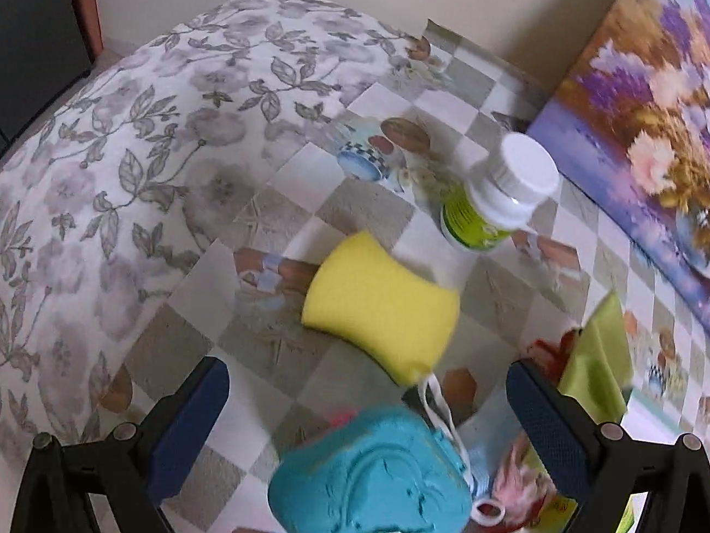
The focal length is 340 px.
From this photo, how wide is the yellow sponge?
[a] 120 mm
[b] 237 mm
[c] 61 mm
c
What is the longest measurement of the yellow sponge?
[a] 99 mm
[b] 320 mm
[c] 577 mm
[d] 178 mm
a
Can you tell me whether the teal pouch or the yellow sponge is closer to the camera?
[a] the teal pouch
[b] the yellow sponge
a
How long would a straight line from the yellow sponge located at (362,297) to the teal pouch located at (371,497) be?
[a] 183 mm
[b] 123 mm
b
